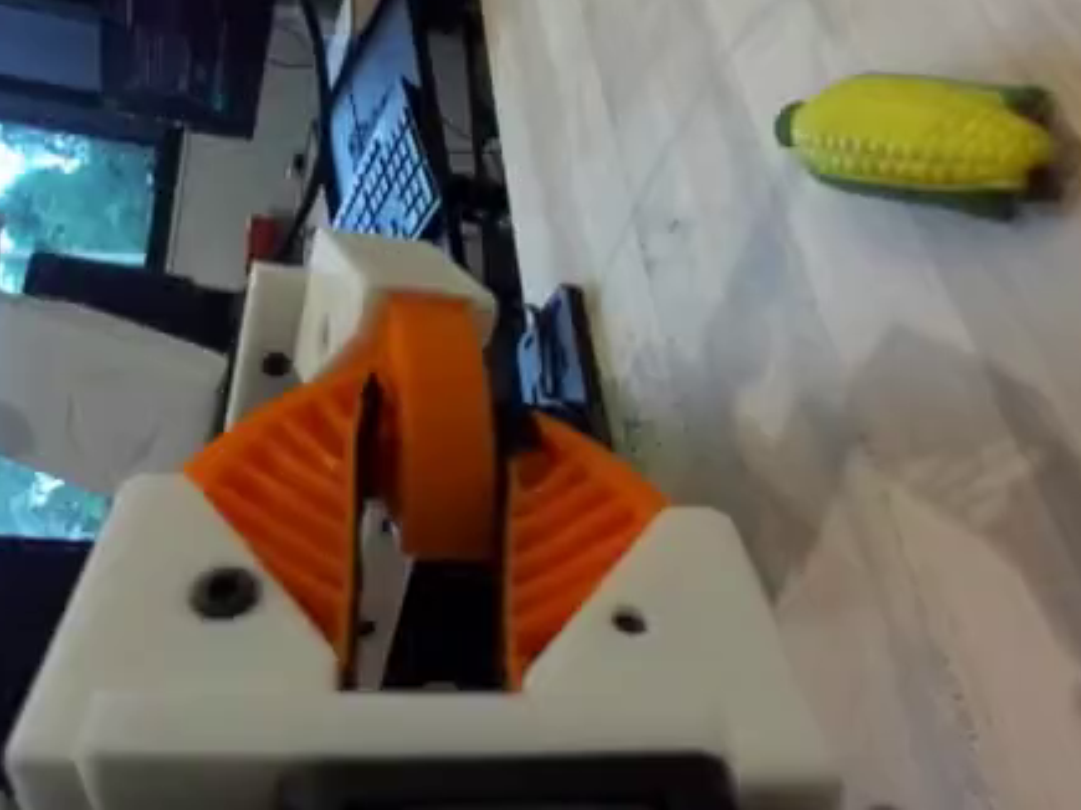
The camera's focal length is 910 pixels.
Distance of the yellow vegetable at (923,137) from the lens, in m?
That's 0.243 m.

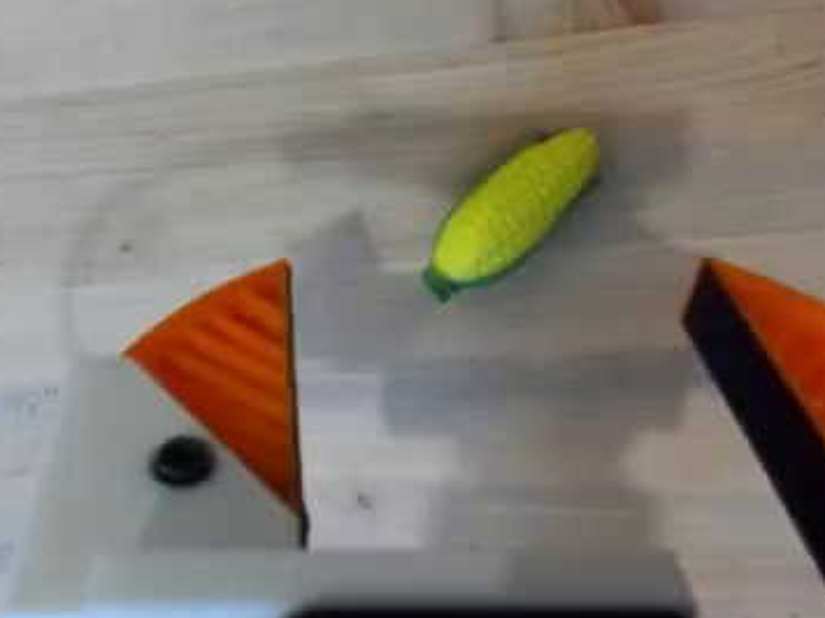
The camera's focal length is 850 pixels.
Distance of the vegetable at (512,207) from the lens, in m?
That's 0.343 m.

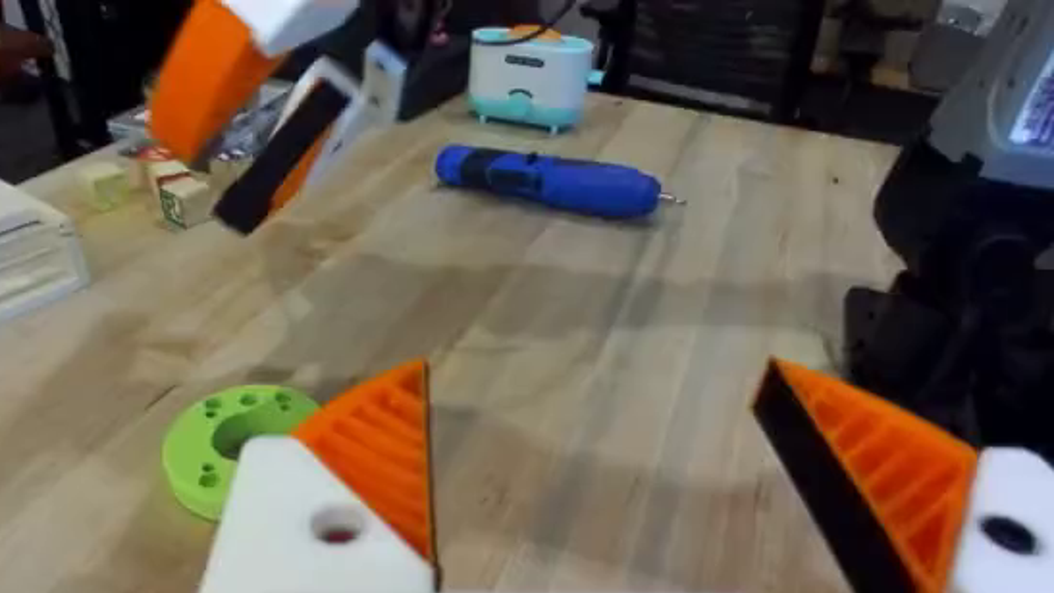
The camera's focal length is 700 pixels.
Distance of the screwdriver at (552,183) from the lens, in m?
That's 0.625 m.

